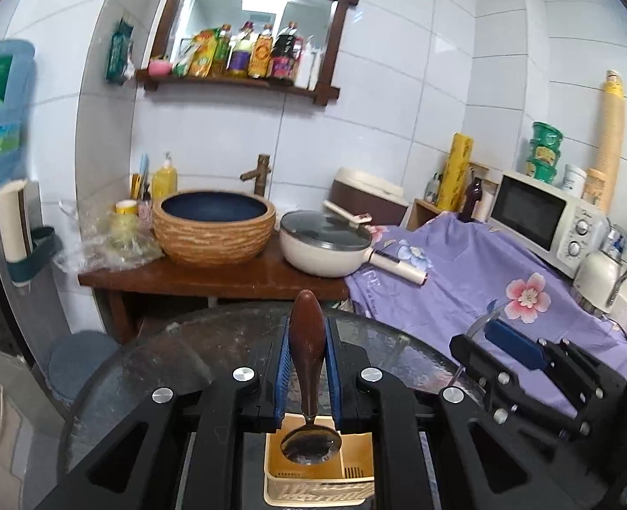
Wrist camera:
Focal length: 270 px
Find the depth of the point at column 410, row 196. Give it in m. 1.22m
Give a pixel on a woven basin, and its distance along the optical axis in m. column 213, row 227, 0.62m
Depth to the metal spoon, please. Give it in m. 0.10m
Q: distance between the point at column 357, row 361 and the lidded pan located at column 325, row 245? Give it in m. 0.62m
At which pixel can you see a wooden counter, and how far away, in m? column 222, row 277, 0.68m
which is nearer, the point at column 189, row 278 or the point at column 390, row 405 the point at column 390, row 405
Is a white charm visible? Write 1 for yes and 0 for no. 0
